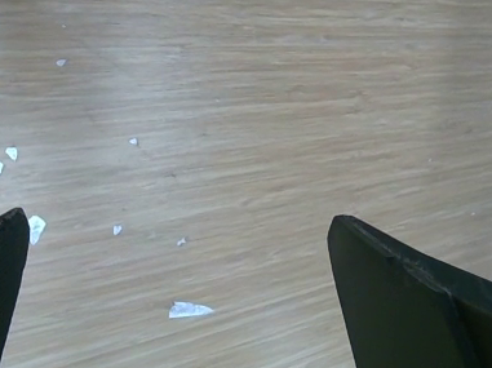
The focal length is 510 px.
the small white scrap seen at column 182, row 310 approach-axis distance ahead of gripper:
0.055 m.
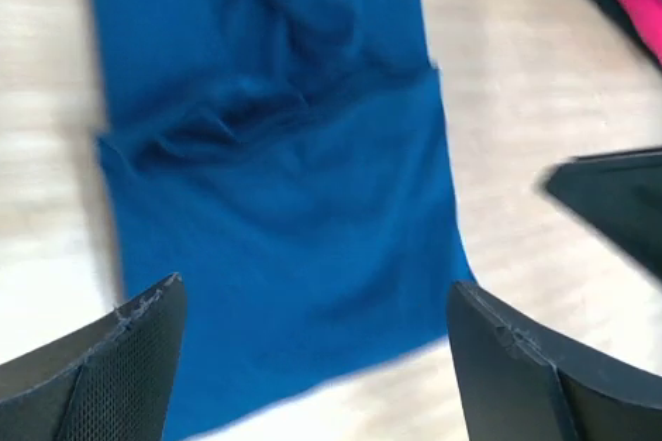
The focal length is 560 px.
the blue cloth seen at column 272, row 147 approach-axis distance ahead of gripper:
0.158 m.
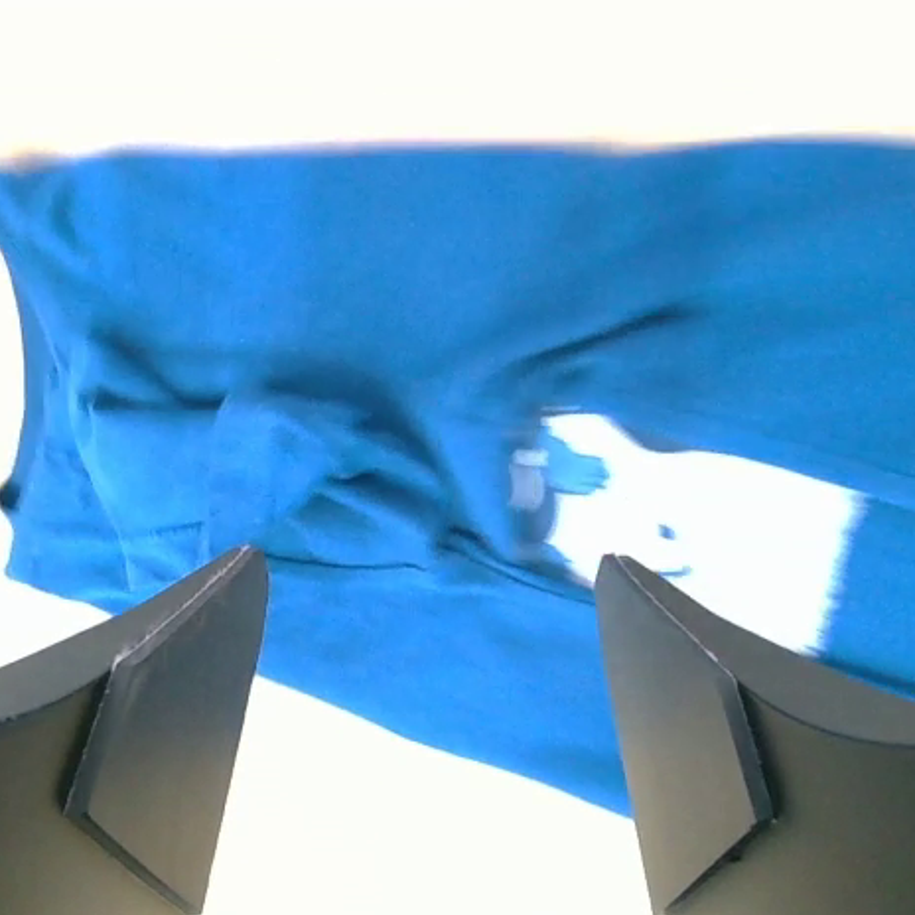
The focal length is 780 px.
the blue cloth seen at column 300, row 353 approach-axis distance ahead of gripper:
0.137 m.
